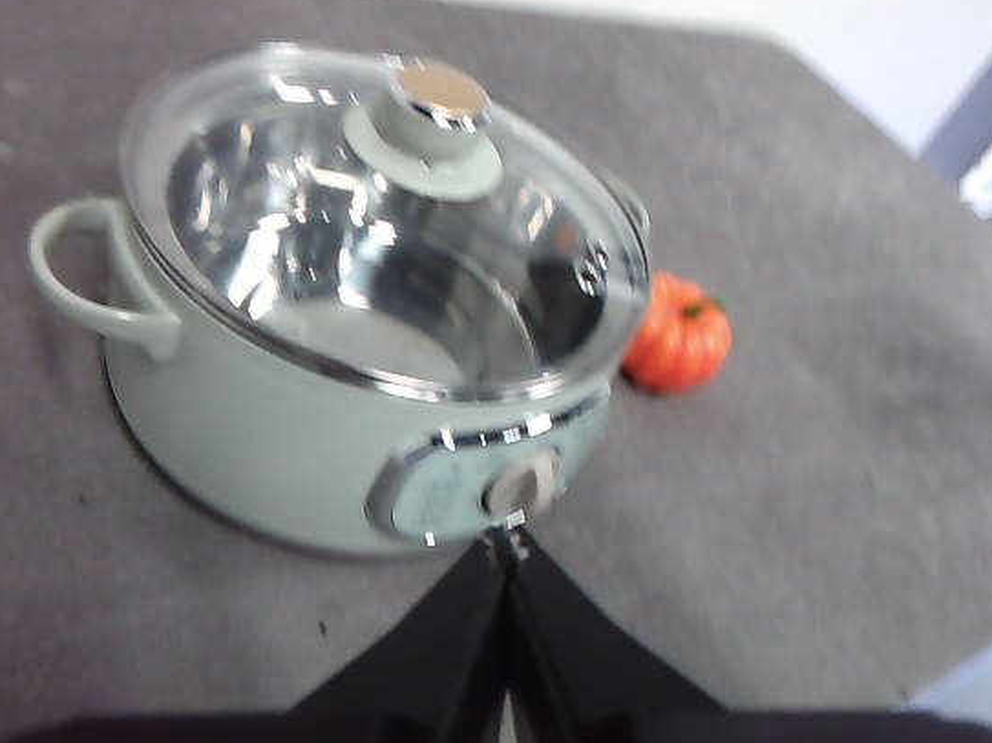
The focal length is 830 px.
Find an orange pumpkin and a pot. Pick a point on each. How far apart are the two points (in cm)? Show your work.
Orange pumpkin: pixel (680, 347), depth ≈ 53.2 cm
Pot: pixel (368, 320), depth ≈ 50.2 cm
Offset in the image plane ≈ 19.6 cm
Depth offset = 53.2 − 50.2 = 3.0 cm
Distance = √(offset in the image plane² + depth offset²) = √(19.6² + 3.0²) = 19.8 cm
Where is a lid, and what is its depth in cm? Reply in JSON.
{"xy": [338, 221], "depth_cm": 47.3}
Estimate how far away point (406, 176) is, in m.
0.340
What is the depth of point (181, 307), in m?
0.306
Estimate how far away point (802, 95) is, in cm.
105.2
